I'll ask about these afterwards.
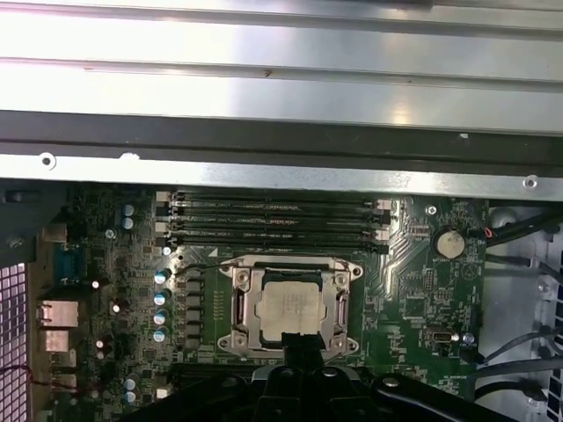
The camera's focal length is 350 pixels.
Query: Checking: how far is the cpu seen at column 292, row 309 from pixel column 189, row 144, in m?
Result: 0.177m
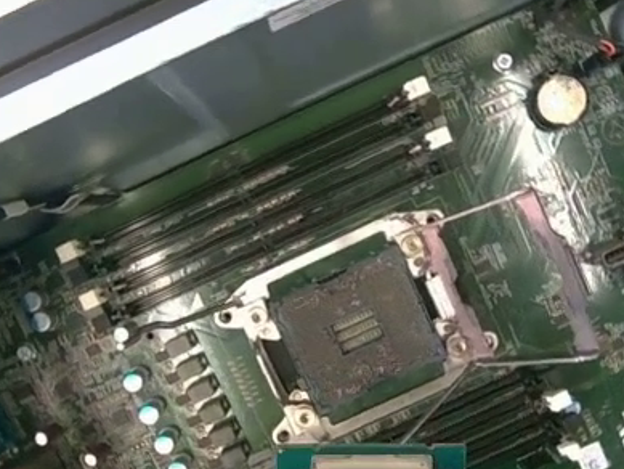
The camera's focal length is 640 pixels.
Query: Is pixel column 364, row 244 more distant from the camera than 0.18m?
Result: yes
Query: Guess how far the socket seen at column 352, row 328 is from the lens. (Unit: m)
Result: 0.262m
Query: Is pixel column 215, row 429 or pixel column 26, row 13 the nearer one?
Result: pixel column 26, row 13
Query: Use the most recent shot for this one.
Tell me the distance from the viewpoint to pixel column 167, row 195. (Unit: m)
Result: 0.265m
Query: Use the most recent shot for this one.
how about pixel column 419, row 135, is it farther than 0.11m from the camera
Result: yes
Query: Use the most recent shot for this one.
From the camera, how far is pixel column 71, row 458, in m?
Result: 0.267m
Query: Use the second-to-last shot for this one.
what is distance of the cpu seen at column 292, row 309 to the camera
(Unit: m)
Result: 0.247m
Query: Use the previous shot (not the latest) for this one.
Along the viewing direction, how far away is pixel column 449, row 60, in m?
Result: 0.271m
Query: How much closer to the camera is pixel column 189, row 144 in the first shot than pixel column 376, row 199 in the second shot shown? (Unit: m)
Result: 0.162m
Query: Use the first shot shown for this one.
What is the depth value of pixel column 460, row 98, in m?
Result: 0.271m
